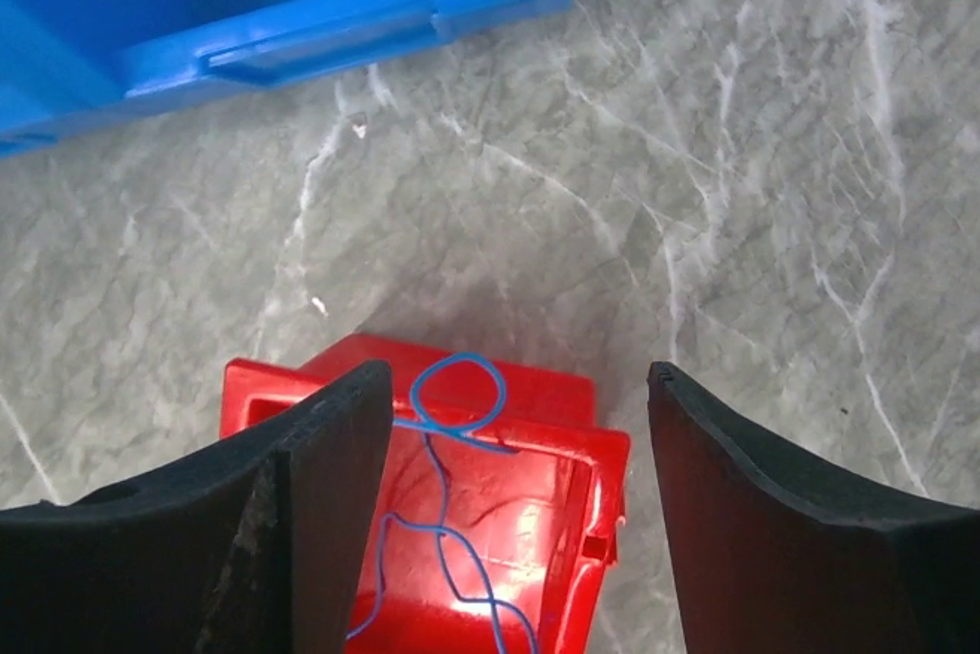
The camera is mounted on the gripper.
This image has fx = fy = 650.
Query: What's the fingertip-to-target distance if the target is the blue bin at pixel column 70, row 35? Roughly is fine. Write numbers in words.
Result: six inches
